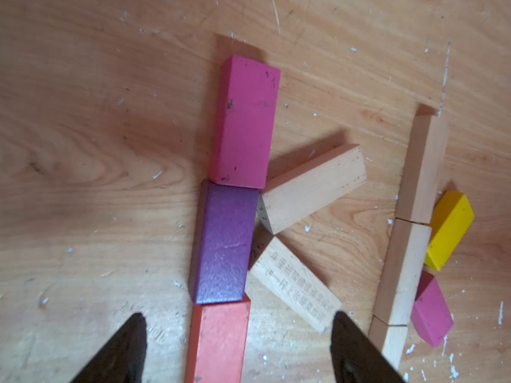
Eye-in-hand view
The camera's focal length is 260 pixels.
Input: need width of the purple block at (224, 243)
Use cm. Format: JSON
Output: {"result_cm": 3.0}
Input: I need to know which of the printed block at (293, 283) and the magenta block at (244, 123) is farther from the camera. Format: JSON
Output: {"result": "printed block"}
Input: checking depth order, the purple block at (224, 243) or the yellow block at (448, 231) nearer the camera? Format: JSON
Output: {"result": "purple block"}
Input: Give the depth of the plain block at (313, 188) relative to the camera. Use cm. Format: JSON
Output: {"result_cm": 15.5}
